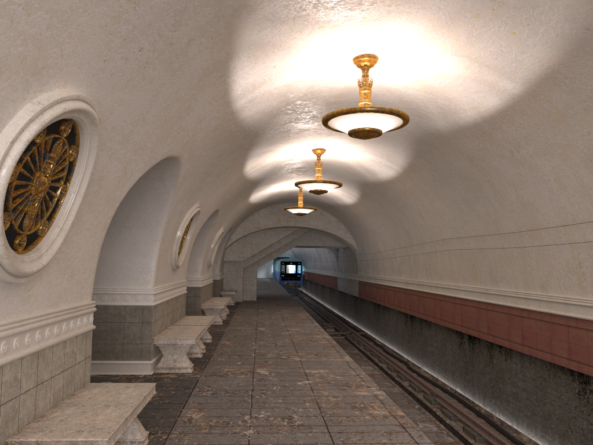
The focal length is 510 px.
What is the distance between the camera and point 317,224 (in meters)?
20.3

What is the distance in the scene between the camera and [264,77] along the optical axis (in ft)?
19.2

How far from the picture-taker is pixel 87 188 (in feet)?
13.2

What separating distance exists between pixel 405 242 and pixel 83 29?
1171cm

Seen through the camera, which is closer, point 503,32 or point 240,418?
point 503,32

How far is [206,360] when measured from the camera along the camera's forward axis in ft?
27.7

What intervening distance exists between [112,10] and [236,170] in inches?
276

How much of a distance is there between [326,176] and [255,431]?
9.57 metres

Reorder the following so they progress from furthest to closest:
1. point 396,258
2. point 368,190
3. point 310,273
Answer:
point 310,273
point 396,258
point 368,190

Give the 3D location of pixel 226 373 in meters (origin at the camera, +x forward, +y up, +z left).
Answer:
(7.47, -2.19, 1.02)

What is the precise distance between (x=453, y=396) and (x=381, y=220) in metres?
5.87

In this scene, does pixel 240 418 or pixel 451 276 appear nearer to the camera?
pixel 240 418

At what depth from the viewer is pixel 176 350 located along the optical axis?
7526mm

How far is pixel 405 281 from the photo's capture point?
1426 centimetres

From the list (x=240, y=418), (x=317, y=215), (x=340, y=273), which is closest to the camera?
(x=240, y=418)

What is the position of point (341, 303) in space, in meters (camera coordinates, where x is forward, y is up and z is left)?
(25.94, -4.08, -2.30)

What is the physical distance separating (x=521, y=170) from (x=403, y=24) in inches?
115

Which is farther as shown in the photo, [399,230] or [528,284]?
[399,230]

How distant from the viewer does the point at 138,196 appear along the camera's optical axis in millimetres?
7069

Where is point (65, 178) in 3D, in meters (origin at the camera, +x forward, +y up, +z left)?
(3.50, 0.30, 1.58)

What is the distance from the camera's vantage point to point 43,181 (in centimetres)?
317

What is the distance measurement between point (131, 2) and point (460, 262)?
866 centimetres

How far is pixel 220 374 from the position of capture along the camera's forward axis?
7431 millimetres
